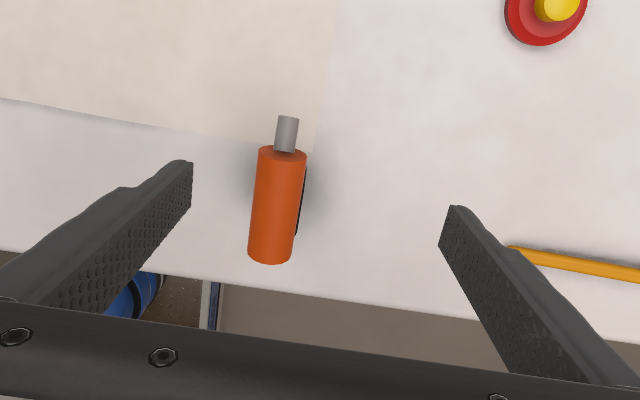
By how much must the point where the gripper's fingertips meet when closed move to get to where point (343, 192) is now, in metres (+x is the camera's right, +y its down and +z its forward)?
(0.024, -0.010, 0.203)

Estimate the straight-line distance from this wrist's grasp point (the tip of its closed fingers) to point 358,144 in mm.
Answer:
198

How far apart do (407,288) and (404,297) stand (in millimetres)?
12

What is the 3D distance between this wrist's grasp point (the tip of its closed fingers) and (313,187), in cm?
20.2

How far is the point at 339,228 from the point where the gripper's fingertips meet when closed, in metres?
0.220

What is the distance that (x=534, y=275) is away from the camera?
0.477 feet

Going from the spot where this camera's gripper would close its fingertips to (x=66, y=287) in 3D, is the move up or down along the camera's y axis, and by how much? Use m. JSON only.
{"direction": "down", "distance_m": 0.019}

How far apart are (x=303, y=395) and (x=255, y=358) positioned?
0.011m

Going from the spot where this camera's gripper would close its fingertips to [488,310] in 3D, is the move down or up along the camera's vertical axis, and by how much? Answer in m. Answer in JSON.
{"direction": "down", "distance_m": 0.038}

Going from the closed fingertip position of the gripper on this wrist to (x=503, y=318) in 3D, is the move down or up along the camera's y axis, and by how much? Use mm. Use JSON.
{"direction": "down", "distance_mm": 38}

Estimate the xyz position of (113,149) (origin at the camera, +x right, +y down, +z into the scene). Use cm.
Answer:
(-20.0, -4.9, 39.7)

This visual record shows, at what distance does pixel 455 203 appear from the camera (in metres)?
0.415

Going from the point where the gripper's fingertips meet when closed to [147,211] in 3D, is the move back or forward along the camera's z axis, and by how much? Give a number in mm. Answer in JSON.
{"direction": "back", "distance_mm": 61}

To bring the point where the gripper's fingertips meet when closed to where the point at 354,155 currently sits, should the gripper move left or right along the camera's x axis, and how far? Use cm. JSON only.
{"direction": "right", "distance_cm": 3.4}

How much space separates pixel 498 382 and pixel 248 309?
4.390 feet

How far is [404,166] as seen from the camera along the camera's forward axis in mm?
402

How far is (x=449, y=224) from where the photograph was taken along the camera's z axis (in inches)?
7.95

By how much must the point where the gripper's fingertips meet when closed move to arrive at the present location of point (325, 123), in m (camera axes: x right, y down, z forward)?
(0.005, -0.075, 0.179)

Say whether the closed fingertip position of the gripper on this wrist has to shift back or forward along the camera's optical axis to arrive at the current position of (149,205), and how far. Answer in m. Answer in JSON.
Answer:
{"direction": "back", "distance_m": 0.058}

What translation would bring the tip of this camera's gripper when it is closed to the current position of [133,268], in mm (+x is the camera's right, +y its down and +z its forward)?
(-66, 22, -64)
